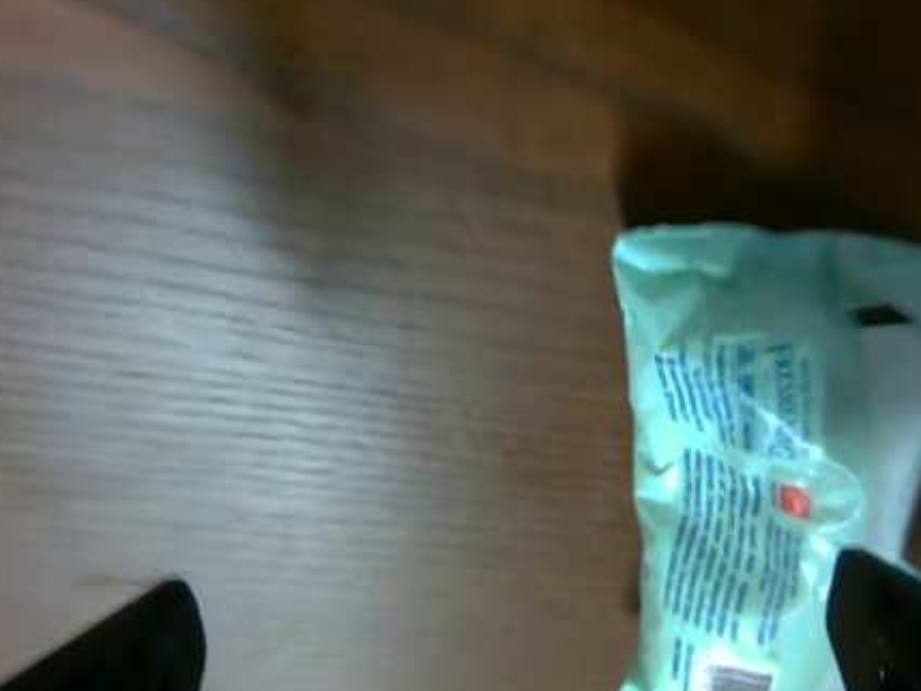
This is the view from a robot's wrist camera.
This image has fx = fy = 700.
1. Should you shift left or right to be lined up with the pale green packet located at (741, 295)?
That's right.
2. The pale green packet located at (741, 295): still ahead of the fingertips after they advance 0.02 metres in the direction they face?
yes
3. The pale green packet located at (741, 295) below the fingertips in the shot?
No.
